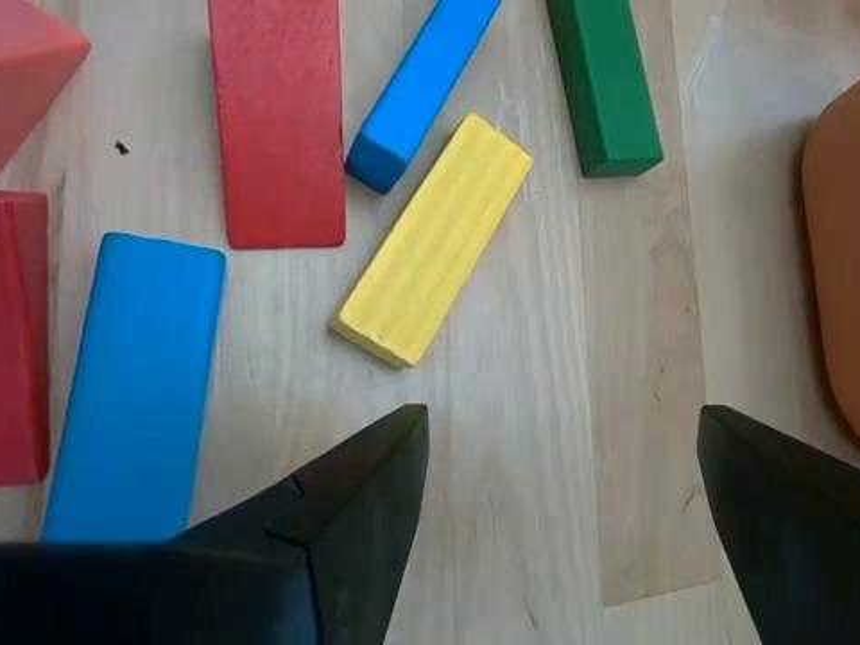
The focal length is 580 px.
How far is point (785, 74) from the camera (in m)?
0.24
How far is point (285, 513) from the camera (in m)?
0.07
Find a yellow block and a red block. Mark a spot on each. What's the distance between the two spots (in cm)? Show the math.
Yellow block: at (395, 310), depth ≈ 14.7 cm
Red block: at (273, 34), depth ≈ 13.7 cm
Difference in the image plane ≈ 7.1 cm
Depth difference = 14.7 − 13.7 = 1.0 cm
Straight-line distance = √(difference in the image plane² + depth difference²) = √(7.1² + 1.0²) = 7.2 cm
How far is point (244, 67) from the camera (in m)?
0.14
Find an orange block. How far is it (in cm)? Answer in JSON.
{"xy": [9, 52], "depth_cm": 12.3}
